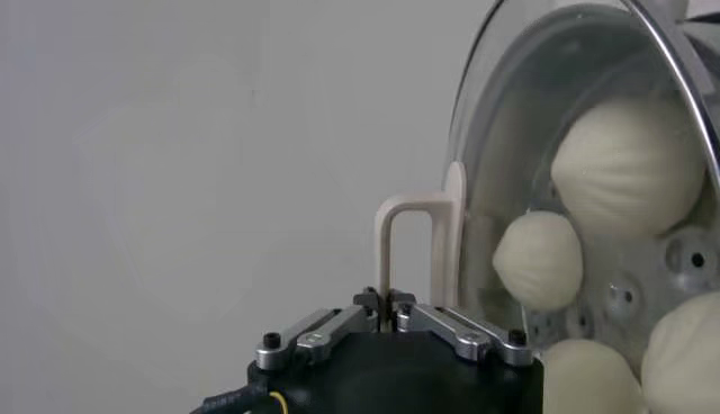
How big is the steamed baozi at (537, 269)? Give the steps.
True span ~ 7.4 cm
Edges: (537, 212), (537, 309)
Span in pixels = 309 - 212 = 97 px
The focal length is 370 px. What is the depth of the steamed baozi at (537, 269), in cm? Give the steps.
Distance = focal length * true span / span in pixels = 370 * 7.4 / 97 = 28.2 cm
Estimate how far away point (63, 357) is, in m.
0.543
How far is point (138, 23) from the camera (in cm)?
47.0
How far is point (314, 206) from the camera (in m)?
0.515
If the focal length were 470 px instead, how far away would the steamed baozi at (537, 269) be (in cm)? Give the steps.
Distance = focal length * true span / span in pixels = 470 * 7.4 / 97 = 35.9 cm
